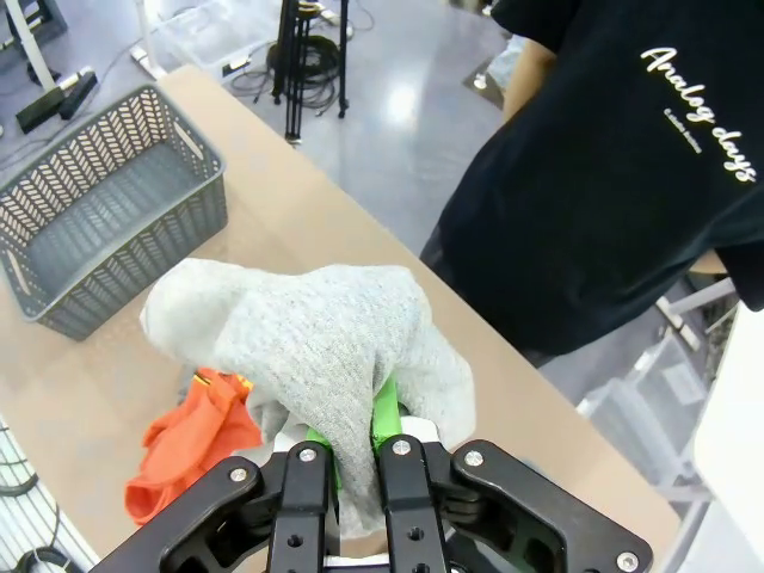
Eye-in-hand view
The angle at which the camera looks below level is 66°.
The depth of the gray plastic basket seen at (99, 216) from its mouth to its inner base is 12cm.
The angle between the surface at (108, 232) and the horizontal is 1°.
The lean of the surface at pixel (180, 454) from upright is 63°.
